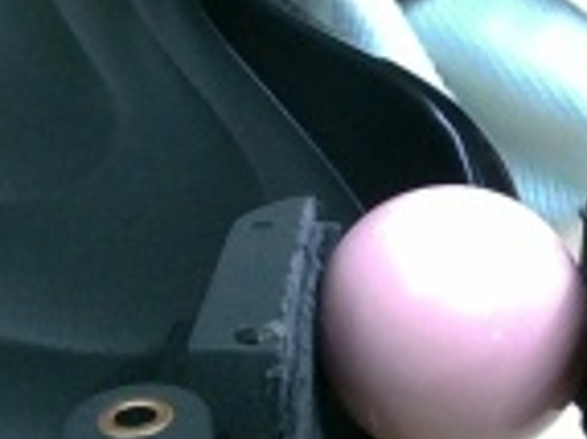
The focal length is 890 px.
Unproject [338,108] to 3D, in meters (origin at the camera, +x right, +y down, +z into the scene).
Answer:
(0.009, -0.021, 0.170)

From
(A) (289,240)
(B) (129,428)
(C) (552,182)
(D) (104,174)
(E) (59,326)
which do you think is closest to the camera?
(B) (129,428)

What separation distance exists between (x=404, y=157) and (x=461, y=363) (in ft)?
0.252

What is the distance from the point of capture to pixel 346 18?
19.0cm

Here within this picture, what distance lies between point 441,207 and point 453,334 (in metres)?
0.013

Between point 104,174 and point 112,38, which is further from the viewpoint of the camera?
point 112,38

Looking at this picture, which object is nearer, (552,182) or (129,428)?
(129,428)

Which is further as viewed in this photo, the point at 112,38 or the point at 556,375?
the point at 112,38

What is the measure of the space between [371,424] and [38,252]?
0.057 meters

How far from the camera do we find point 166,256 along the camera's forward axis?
0.137 metres

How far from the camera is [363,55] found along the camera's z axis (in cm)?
16.6

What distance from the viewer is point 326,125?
0.173m

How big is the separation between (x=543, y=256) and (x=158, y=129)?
0.312ft

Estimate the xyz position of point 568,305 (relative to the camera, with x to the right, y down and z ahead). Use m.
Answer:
(0.028, 0.009, 0.089)

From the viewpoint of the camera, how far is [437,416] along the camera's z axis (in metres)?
0.087

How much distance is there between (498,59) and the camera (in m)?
0.215

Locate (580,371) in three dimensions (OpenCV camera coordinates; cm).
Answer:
(3.0, 1.6, 9.1)

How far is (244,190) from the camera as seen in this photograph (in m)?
0.161

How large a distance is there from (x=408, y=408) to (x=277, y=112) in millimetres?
101

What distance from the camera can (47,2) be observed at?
184 mm

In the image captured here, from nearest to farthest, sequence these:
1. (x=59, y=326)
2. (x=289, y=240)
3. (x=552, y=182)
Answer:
(x=289, y=240) → (x=59, y=326) → (x=552, y=182)

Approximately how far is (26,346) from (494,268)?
0.056m

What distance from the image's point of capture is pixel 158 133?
166 millimetres
